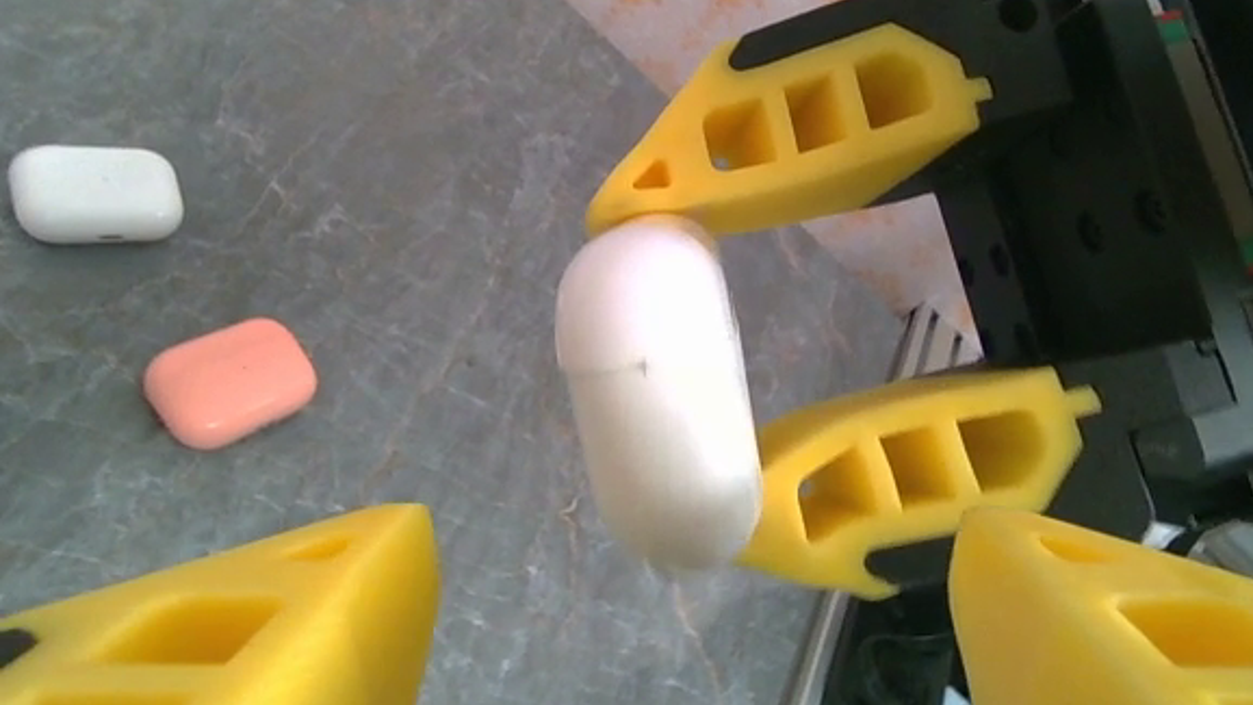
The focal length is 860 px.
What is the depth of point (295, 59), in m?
0.49
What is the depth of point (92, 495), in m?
0.30
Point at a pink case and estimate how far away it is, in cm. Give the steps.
Location: (233, 380)
Opposite edges: (207, 335), (253, 431)
Span in the image = sqrt((253 - 207)**2 + (431 - 335)**2) = 106 px
Real span ~ 4.3 cm
Depth = focal length * real span / span in the image = 860 * 4.3 / 106 = 34.9 cm
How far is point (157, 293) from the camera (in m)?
0.36
